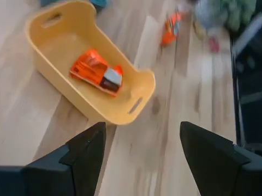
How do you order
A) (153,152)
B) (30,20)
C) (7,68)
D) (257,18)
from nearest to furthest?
(30,20)
(7,68)
(153,152)
(257,18)

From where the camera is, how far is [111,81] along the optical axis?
237 millimetres

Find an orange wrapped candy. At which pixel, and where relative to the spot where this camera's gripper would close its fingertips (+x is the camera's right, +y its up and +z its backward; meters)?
(98, 73), offset (-0.053, 0.052, -0.125)

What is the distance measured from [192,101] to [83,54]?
0.247m

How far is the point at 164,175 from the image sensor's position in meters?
0.281

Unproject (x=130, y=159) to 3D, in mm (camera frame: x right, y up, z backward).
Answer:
(0, -91, -257)

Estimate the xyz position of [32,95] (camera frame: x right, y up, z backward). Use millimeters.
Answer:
(-118, 4, -210)

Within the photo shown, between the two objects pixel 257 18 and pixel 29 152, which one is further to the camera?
pixel 257 18

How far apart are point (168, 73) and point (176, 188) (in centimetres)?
21.1

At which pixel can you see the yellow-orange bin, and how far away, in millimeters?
(57, 40), 238 millimeters

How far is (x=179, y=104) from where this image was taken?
0.350 m

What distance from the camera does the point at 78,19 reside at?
236 millimetres

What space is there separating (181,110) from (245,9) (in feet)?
0.991

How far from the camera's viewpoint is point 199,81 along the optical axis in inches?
16.14

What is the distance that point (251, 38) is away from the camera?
55.3cm

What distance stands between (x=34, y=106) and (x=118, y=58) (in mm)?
130

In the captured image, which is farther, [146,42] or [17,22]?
[146,42]

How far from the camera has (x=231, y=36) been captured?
0.588 metres

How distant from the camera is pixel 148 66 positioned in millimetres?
333
